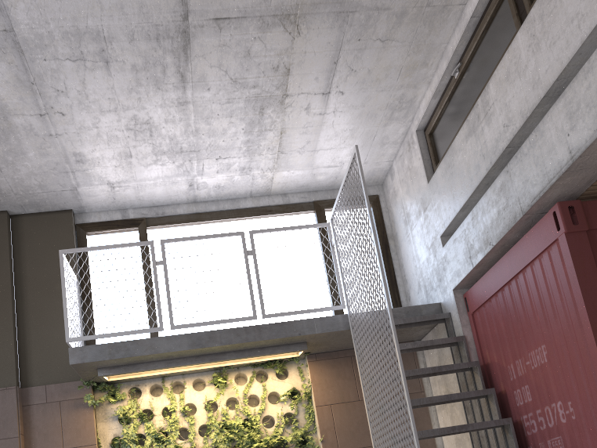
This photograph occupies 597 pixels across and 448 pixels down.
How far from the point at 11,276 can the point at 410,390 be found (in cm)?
446

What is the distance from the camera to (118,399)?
690 centimetres

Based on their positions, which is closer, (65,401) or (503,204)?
(503,204)

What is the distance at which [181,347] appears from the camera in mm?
6407

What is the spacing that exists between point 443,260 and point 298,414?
2.26 metres

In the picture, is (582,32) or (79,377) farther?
(79,377)

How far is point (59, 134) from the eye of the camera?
6549 mm

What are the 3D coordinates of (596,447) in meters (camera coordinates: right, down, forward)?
(2.04, 1.51, 4.52)

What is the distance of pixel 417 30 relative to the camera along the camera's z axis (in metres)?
6.10

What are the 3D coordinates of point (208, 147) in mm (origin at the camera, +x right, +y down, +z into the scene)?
(-917, -755, 7172)

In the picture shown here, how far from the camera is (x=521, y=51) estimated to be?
16.6ft

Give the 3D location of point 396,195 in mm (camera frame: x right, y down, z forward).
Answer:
(1123, -315, 8088)

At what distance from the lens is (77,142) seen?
6.72 m

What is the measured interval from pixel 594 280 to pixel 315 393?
3.41 metres

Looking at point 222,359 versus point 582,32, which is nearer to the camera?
point 582,32

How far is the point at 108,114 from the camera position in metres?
6.41

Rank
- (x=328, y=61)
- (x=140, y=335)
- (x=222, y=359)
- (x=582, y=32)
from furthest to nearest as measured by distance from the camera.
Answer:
(x=140, y=335) > (x=222, y=359) > (x=328, y=61) > (x=582, y=32)

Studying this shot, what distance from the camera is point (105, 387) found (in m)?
7.03

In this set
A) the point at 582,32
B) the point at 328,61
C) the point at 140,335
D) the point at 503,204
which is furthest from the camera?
the point at 140,335

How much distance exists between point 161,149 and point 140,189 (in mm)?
822

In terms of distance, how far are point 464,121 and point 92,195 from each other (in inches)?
157

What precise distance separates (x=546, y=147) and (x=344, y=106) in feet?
8.34

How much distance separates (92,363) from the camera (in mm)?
6294
